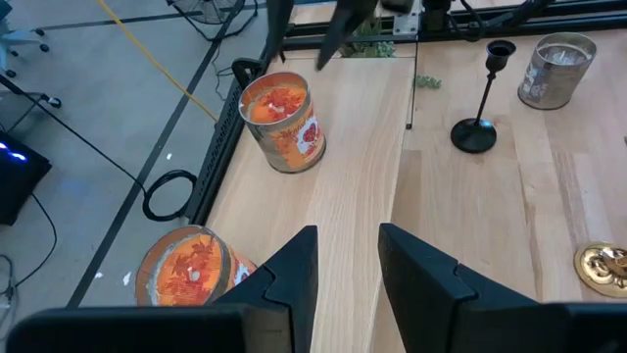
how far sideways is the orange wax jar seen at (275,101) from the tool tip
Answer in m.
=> left by 0.053 m
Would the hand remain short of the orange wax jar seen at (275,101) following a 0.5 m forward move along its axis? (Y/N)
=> N
